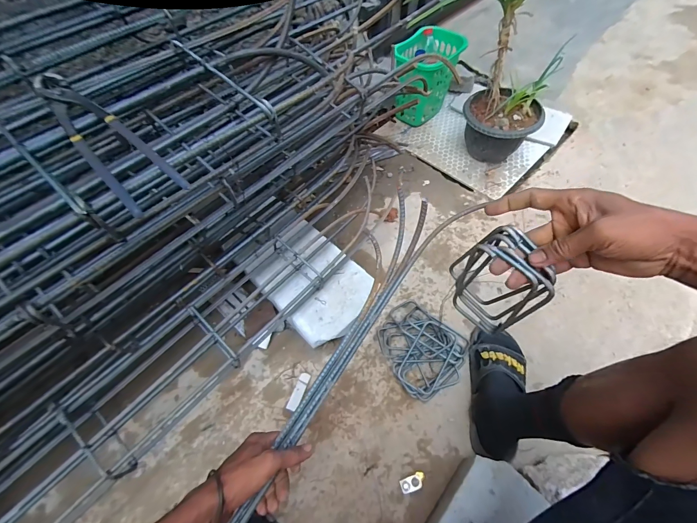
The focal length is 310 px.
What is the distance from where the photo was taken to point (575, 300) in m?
0.754

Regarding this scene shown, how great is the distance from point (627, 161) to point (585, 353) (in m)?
0.690

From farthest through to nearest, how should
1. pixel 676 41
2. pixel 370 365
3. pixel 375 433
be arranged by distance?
1. pixel 676 41
2. pixel 370 365
3. pixel 375 433

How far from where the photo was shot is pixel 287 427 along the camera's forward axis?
1.337 ft

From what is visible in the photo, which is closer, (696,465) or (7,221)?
(696,465)

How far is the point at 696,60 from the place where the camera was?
4.119 feet

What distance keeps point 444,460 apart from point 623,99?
4.513 ft

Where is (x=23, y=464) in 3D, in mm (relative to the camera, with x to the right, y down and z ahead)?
(-506, 315, 465)

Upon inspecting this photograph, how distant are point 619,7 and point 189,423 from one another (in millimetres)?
2514

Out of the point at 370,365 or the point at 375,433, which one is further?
the point at 370,365

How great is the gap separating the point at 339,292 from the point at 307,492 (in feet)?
1.233

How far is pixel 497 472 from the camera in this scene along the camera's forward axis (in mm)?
519

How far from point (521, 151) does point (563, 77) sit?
1.564 feet

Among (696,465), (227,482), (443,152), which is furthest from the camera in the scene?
(443,152)

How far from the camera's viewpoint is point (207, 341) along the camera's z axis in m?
0.552

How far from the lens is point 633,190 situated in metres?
0.948

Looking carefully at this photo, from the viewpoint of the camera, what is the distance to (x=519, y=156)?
1.002m

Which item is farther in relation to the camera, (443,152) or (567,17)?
(567,17)

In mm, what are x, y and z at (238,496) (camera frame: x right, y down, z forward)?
(-114, 244, 316)

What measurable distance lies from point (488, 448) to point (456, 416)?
0.247 ft

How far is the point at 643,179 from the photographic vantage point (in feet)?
3.144

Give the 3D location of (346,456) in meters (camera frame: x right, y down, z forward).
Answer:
(-0.005, 0.371, 0.586)

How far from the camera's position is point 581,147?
3.370ft
